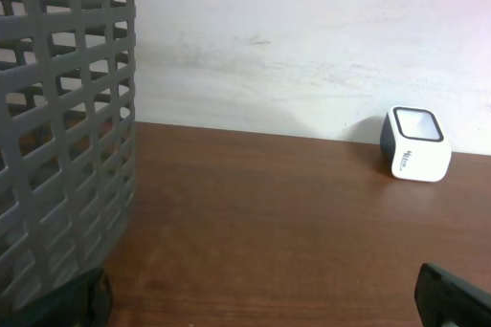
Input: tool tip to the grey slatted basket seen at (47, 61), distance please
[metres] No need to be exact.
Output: 0.17
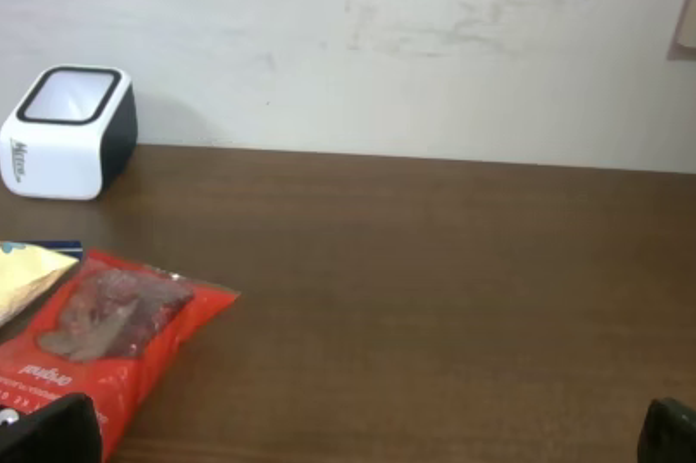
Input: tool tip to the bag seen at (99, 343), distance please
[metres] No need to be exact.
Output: 0.25
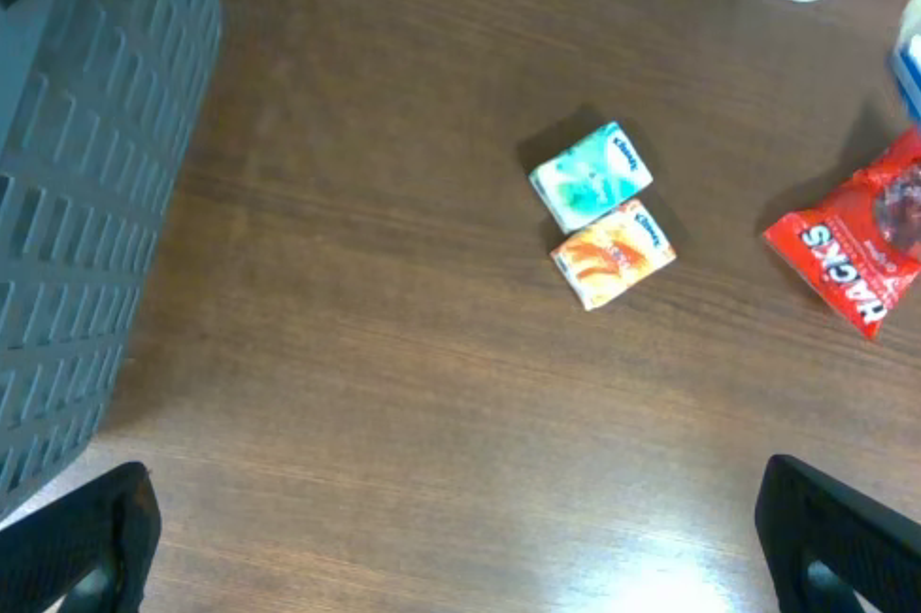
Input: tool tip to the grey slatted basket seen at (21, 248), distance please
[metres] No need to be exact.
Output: 0.21
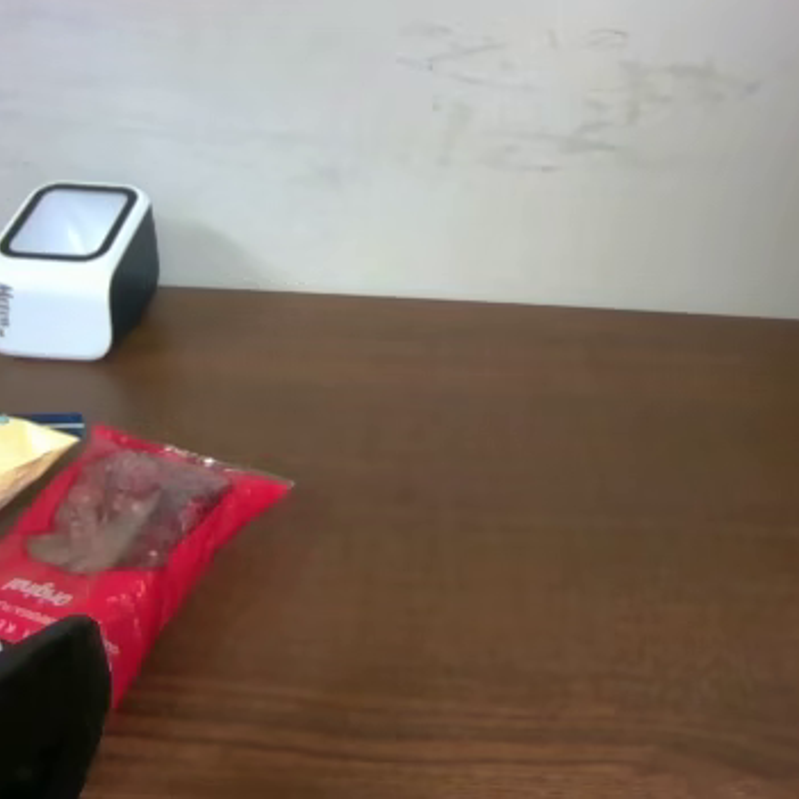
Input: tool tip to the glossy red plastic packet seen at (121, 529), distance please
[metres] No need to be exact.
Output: 0.26
